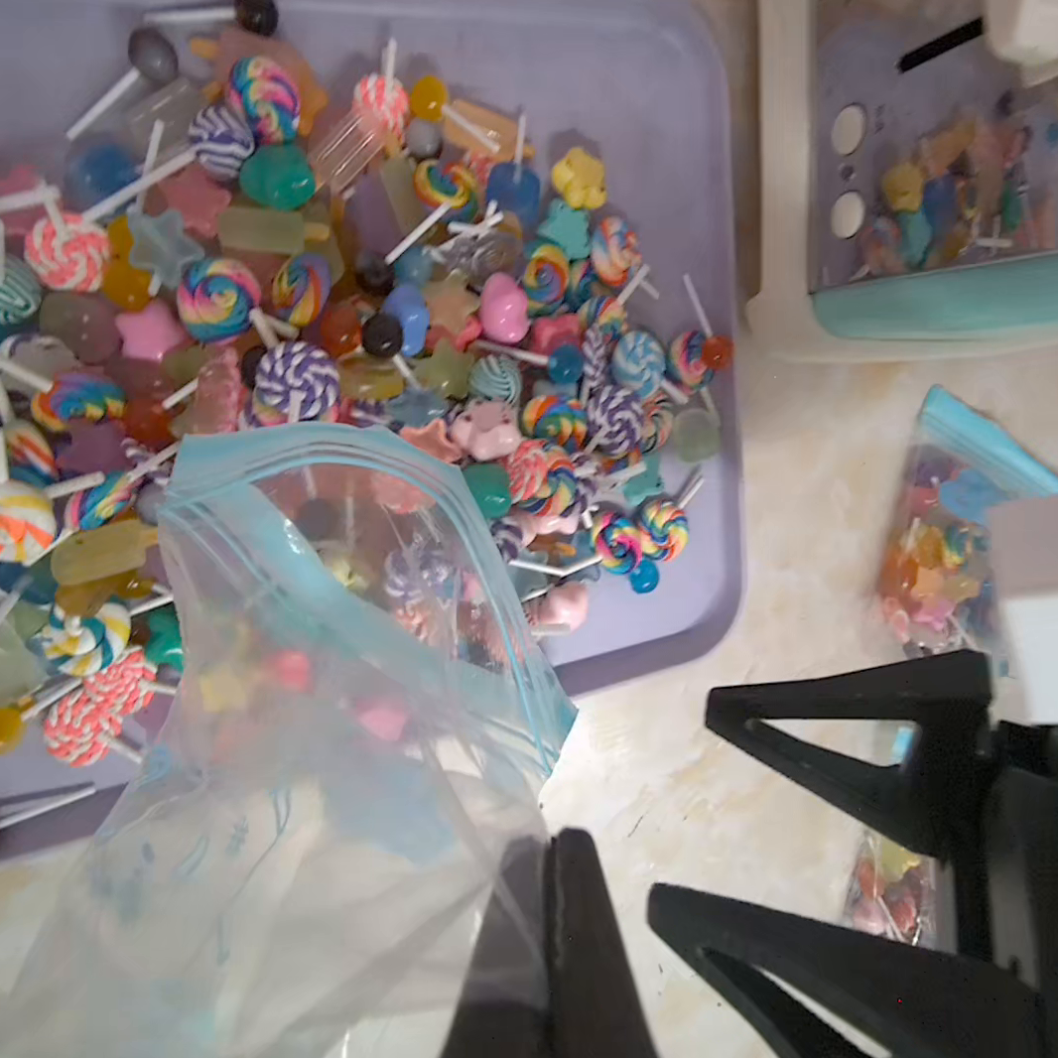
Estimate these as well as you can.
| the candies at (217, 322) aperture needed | 2.6 cm |
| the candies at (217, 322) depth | 21.4 cm |
